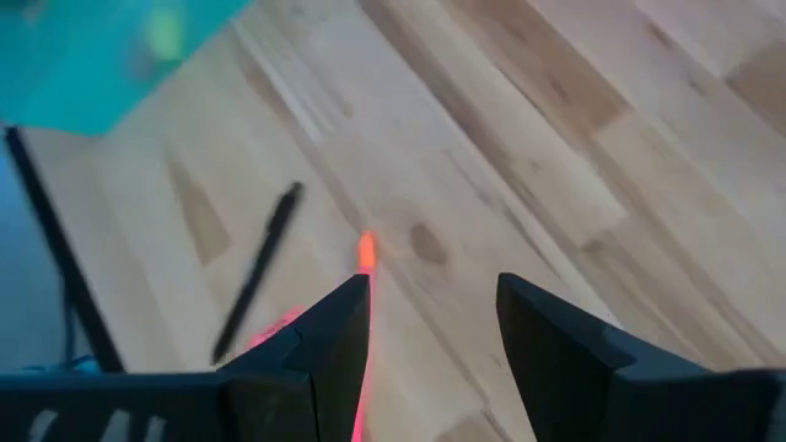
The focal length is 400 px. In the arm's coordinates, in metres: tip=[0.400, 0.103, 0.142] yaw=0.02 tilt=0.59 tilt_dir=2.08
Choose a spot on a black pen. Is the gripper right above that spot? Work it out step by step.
Black pen: pixel (290, 198)
Going straight down, the gripper lands at: (489, 286)
Error right in the picture ~ -0.139 m
Error up in the picture ~ 0.064 m
Picture right, in the arm's axes = (cos(yaw), sin(yaw)) = (cos(0.02), sin(0.02)) = (1.000, 0.020)
Picture up, in the arm's axes = (-sin(yaw), cos(yaw)) = (-0.020, 1.000)
Move = error right * picture right + error up * picture up = -0.139 * (1.000, 0.020) + 0.064 * (-0.020, 1.000) = (-0.140, 0.061) m
New position = tip + move = (0.400, 0.103) + (-0.140, 0.061) = (0.260, 0.164) m
Length of the move = sqrt((-0.140)**2 + 0.061**2) = 0.153 m
Lined up (within 0.02 m)? 0.153 >= 0.02, so no
